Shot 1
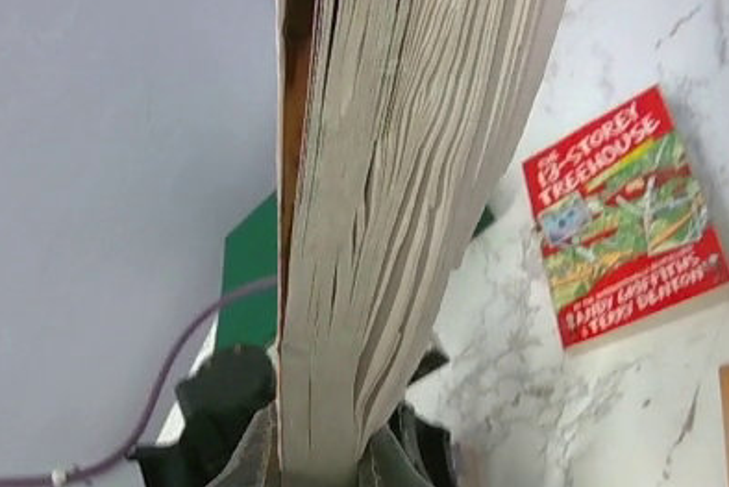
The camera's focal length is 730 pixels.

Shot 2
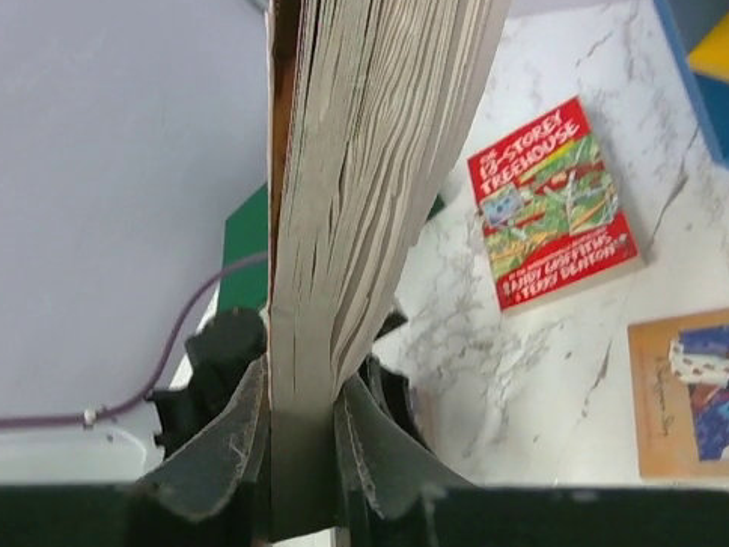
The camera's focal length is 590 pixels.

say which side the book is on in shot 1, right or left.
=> Right
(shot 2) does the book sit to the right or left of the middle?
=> Right
